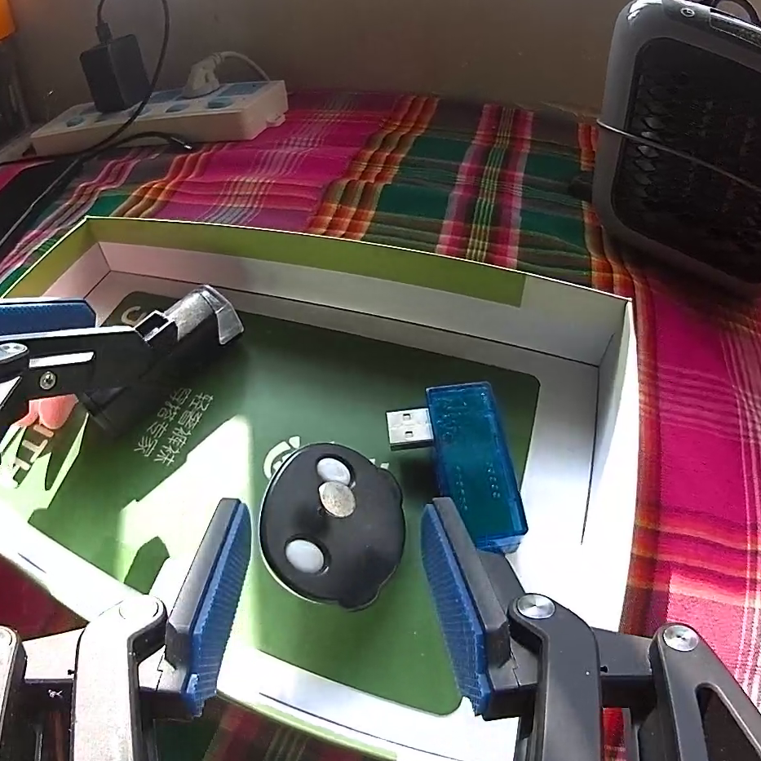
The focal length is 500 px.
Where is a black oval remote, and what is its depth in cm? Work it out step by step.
Pixel: (335, 533)
Opposite edges: (265, 492), (400, 560)
Size in pixels = √((400 - 265)² + (560 - 492)²) = 151 px
True size ≈ 4.0 cm
Depth = focal length · true size / size in pixels = 500 · 4.0 / 151 = 13.2 cm
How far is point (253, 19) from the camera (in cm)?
35.1
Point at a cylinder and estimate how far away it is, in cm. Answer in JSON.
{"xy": [180, 345], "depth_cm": 17.2}
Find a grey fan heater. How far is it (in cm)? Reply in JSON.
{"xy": [718, 141], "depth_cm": 14.6}
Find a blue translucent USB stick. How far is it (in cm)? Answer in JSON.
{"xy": [474, 467], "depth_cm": 13.5}
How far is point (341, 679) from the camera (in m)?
0.116
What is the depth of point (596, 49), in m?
0.273
